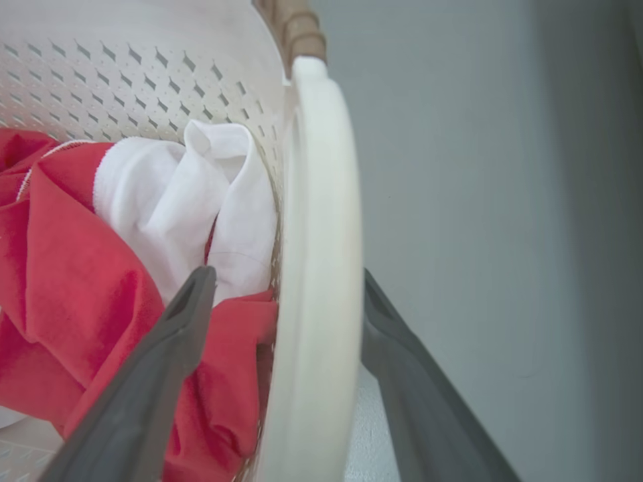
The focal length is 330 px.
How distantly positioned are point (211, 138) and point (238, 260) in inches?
2.29

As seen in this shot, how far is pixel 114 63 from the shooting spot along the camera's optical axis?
5.25 inches

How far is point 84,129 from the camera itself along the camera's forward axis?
16.6cm

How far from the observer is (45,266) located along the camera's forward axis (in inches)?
4.64

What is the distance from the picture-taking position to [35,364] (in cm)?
13.4

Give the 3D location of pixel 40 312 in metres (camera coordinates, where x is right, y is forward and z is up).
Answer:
(-0.109, 0.115, -0.028)

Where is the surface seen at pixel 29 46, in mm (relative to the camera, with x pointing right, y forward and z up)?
(-120, 126, 81)

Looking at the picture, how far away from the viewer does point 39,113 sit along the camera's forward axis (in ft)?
0.508

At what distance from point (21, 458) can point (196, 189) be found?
0.162 metres

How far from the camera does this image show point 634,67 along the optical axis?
24.1 centimetres

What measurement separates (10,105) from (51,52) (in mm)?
47

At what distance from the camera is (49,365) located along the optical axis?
137mm

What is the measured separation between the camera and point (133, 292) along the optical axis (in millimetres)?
127

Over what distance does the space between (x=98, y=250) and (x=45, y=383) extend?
0.072 meters

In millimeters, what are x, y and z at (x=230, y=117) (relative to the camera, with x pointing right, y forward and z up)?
(-42, 152, 57)

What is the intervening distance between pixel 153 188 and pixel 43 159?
0.174ft

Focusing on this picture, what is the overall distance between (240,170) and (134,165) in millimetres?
48

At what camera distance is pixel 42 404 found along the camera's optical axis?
13.0cm
